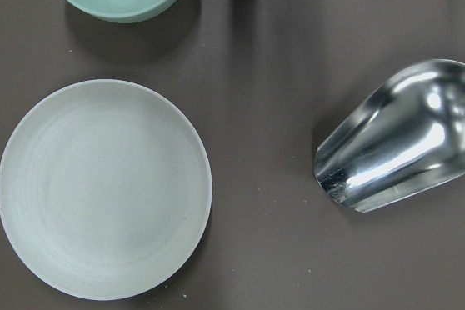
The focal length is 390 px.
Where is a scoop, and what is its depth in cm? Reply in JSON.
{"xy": [399, 147], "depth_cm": 33.1}
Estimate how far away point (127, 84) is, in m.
0.354
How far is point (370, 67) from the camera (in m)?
0.357
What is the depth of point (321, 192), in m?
0.357
